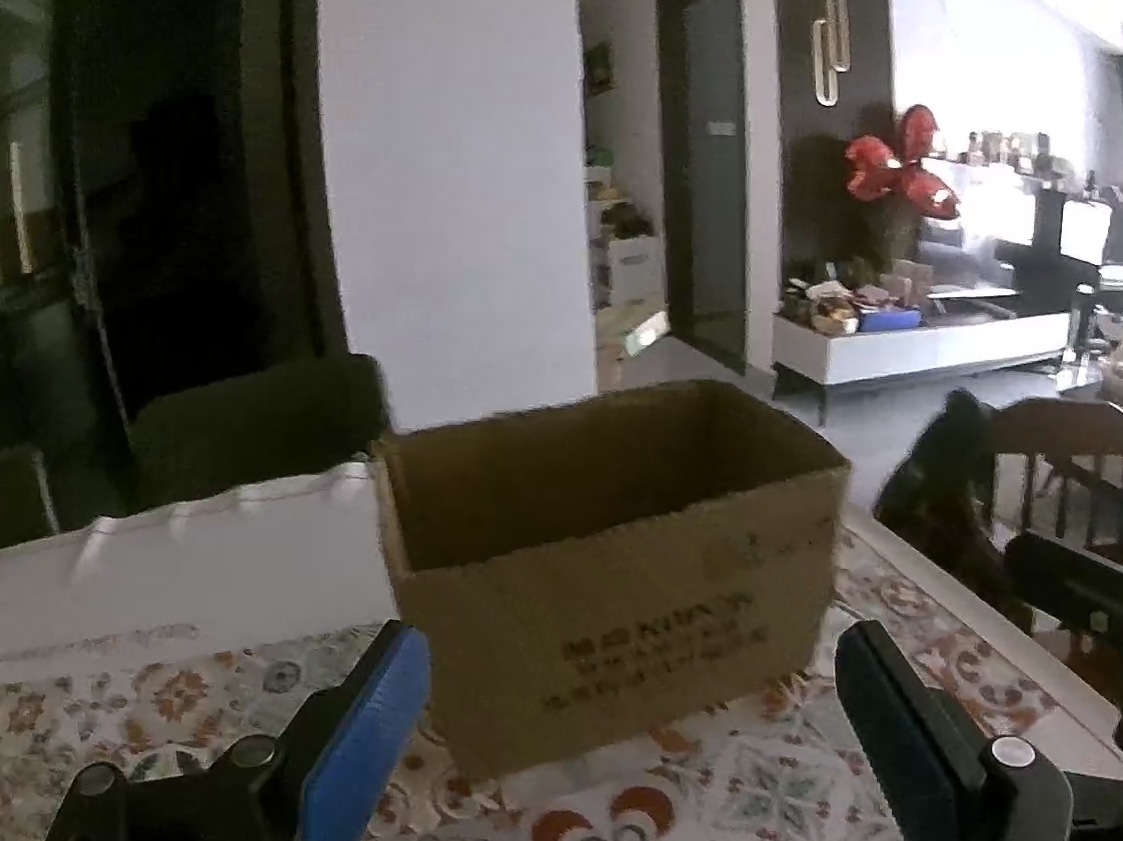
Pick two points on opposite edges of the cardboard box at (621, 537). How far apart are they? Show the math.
Physical size ≈ 20.1 cm
Edges: (594, 398), (658, 724)
Size in pixels = √((658 - 594)² + (724 - 398)²) = 332 px
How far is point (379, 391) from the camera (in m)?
0.694
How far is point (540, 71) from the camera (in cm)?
118.6
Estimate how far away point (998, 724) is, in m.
0.307
